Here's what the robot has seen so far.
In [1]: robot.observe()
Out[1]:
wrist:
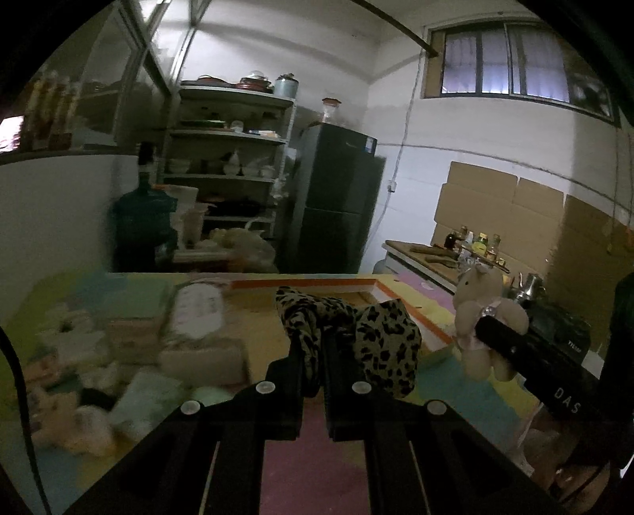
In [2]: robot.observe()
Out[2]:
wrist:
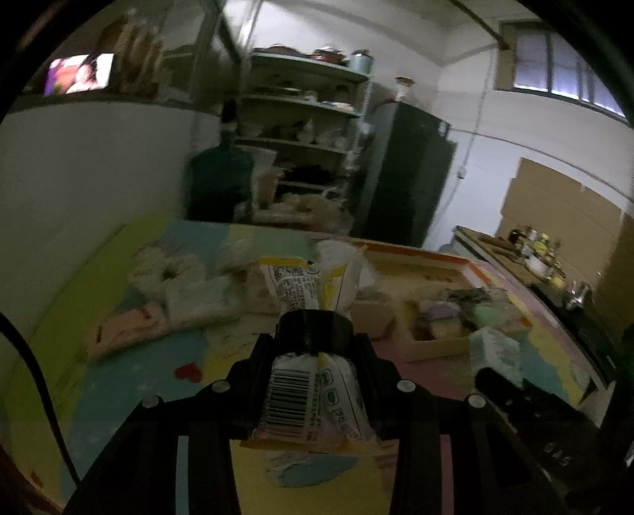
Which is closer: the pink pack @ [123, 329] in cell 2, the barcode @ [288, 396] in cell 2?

The barcode

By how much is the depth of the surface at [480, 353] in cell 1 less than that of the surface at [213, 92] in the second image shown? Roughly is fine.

994 mm

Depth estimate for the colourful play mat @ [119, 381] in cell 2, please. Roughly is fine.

150 mm

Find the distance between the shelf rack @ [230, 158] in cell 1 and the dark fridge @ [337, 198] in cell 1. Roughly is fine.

966 mm

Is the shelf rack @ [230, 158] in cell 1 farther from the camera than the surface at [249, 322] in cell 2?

Yes

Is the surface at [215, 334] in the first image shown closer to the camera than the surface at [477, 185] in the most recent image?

Yes

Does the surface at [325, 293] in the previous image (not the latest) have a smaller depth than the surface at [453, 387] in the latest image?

No

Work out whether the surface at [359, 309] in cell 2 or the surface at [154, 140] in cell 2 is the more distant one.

The surface at [154, 140] in cell 2

